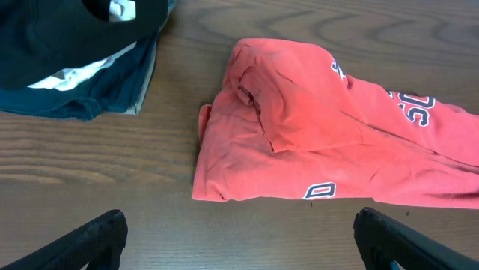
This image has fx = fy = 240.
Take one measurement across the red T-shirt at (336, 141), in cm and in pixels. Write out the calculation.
Physical span ≈ 19.2 cm
Edges: (335, 197), (339, 67)
Apparent span = √((339 - 335)² + (197 - 67)²) = 130 px
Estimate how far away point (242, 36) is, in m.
0.39
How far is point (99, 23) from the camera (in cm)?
22.7
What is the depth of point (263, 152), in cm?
31.5
